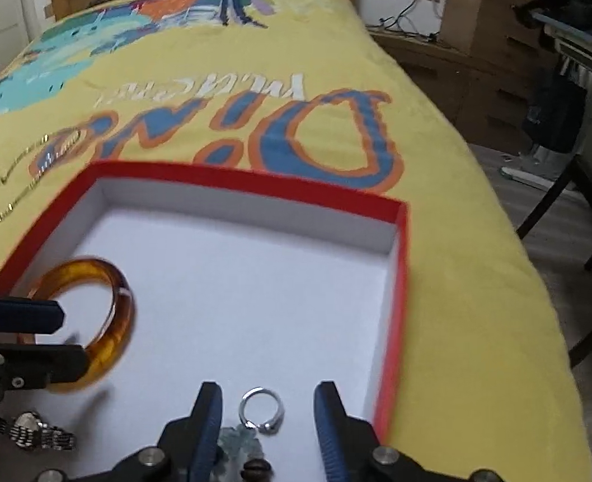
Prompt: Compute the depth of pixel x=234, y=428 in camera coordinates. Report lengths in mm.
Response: 126 mm

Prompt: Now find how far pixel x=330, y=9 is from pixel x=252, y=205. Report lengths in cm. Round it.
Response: 115 cm

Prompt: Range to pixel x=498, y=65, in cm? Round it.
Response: 118 cm

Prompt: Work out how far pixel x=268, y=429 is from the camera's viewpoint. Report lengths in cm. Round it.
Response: 13 cm

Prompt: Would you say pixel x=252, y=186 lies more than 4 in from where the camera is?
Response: yes

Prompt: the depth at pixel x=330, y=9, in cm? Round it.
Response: 101 cm

